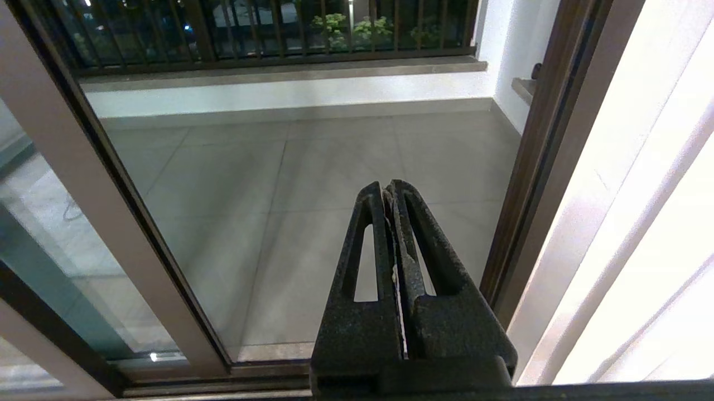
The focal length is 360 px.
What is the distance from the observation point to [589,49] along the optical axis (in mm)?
341

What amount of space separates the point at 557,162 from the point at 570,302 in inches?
6.97

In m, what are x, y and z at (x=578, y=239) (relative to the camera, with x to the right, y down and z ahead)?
(0.254, 0.040, 0.401)

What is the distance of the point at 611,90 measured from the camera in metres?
0.337

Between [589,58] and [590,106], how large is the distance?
46mm

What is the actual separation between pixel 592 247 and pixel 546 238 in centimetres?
7.4

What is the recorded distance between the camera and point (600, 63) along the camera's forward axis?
33.4 cm

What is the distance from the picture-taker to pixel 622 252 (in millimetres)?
370

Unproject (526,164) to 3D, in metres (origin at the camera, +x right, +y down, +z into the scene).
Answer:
(0.228, -0.053, 0.471)

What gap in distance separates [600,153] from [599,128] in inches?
1.01

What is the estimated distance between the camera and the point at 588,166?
0.379 metres

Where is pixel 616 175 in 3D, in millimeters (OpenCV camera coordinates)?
(257, -29, 346)

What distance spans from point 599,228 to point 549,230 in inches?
3.17

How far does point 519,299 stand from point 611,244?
0.201 meters

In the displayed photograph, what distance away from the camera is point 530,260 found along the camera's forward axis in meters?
0.497

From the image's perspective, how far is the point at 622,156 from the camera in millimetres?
338

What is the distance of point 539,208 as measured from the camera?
455 mm

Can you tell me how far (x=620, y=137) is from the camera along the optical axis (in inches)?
13.26
